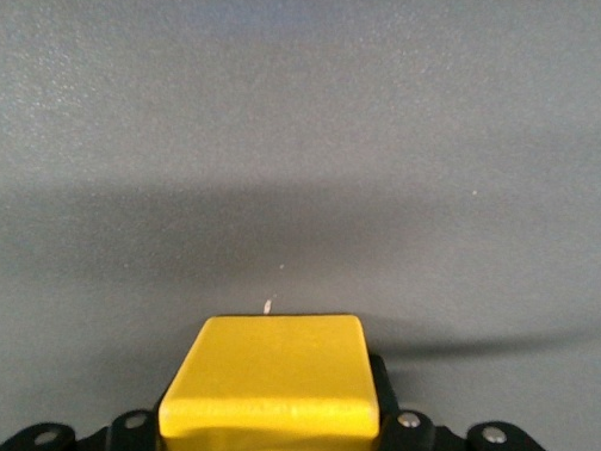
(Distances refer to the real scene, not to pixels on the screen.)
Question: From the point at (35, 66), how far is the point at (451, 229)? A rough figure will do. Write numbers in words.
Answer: one hundred thirty-three millimetres

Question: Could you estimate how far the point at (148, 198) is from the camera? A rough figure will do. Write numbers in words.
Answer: one hundred forty-one millimetres

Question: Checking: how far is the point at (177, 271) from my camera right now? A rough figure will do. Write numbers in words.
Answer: one hundred forty-six millimetres

